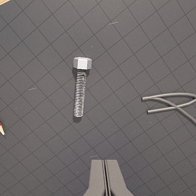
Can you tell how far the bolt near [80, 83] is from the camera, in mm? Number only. 339
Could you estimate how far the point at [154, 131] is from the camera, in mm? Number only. 394
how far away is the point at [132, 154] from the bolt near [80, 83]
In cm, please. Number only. 17.5
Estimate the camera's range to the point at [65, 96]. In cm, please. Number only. 36.4
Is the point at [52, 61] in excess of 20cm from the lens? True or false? true
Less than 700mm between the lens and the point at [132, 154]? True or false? true
